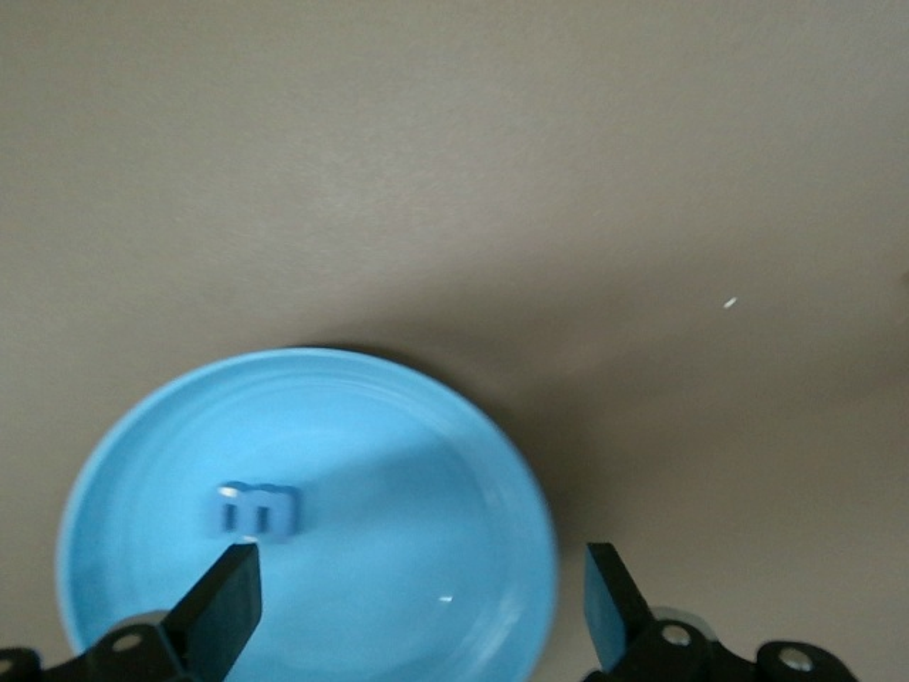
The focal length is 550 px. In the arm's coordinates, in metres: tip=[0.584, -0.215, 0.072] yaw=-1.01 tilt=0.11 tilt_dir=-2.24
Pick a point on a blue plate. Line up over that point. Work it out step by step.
Blue plate: at (395, 517)
Going straight down, the gripper lands at: (428, 463)
Gap right in the picture: about -0.015 m
Gap up in the picture: about -0.025 m
Picture right, in the arm's axes = (cos(yaw), sin(yaw)) = (cos(-1.01), sin(-1.01)) = (0.532, -0.847)
Picture up, in the arm's axes = (-sin(yaw), cos(yaw)) = (0.847, 0.532)
Move = gap right * picture right + gap up * picture up = -0.015 * (0.532, -0.847) + (-0.025) * (0.847, 0.532) = (-0.029, -0.001) m
New position = tip + move = (0.584, -0.215) + (-0.029, -0.001) = (0.555, -0.216) m
Length of the move = sqrt((-0.029)^2 + (-0.001)^2) = 0.029 m
Lined up before the move (within 0.02 m)? 0.029 >= 0.02, so no
